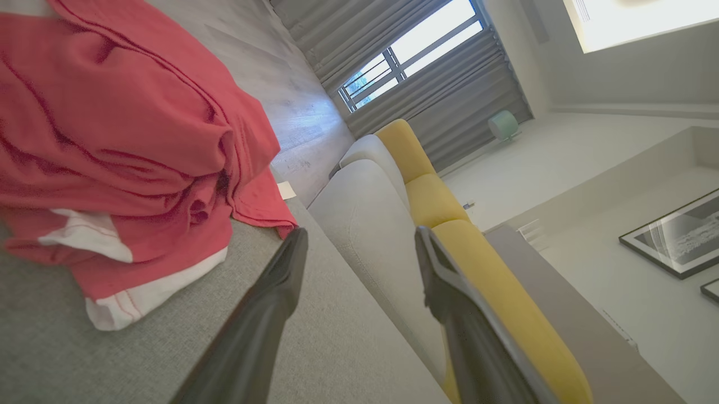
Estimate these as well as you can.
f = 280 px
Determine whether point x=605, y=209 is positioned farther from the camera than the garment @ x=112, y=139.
yes
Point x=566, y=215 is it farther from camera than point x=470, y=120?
no
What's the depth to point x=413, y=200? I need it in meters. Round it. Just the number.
2.3
